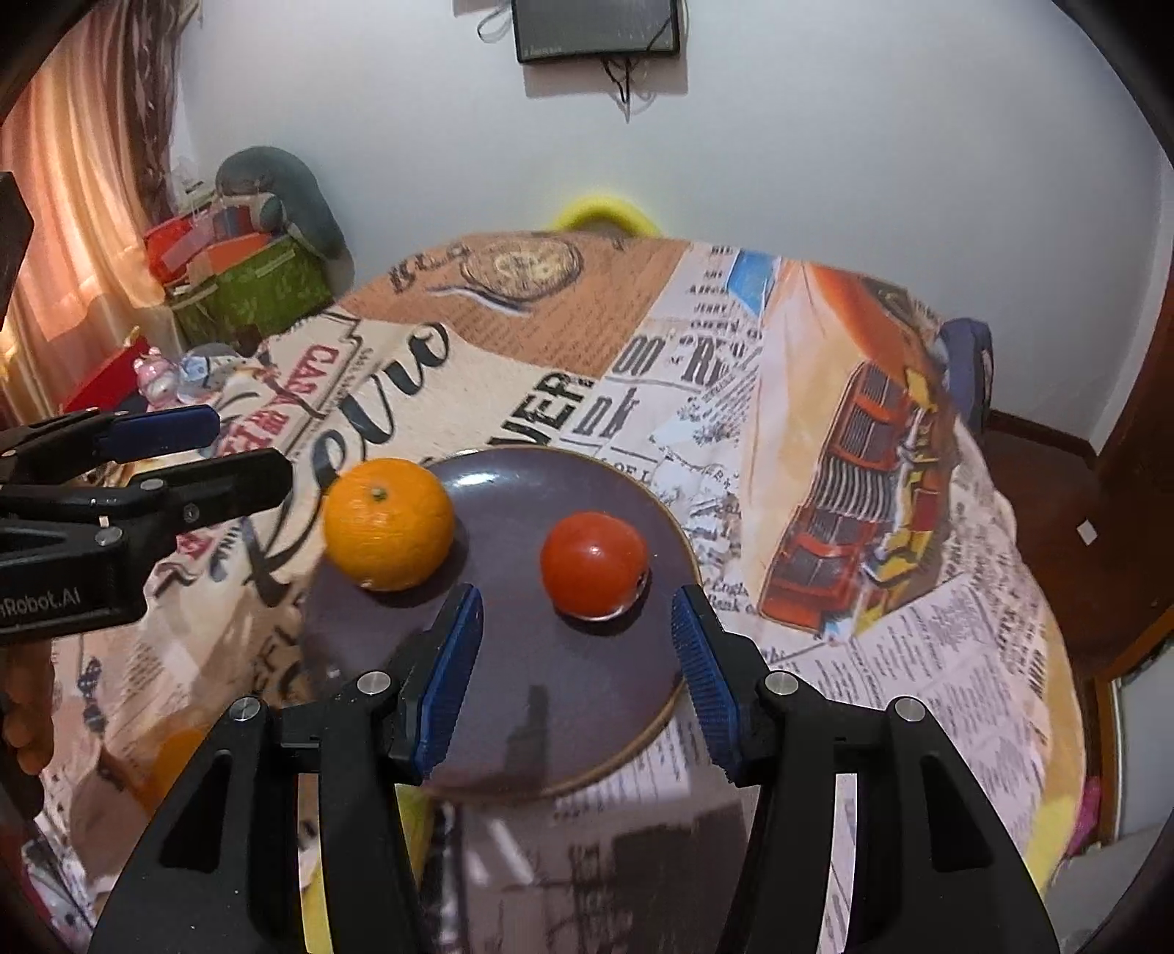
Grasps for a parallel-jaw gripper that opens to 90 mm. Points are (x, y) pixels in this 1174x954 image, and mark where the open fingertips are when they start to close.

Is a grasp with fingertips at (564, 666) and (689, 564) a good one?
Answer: No

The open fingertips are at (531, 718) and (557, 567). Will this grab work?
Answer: No

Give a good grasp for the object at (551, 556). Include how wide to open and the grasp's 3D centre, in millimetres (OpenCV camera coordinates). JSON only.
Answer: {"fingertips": [[519, 573], [664, 582]], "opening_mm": 66, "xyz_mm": [9, 42, 202]}

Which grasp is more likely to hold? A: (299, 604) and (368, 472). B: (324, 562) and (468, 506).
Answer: B

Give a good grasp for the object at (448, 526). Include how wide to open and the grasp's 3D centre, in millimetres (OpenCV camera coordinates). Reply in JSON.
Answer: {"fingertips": [[324, 583], [465, 491]], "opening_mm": 88, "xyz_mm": [-90, 26, 214]}

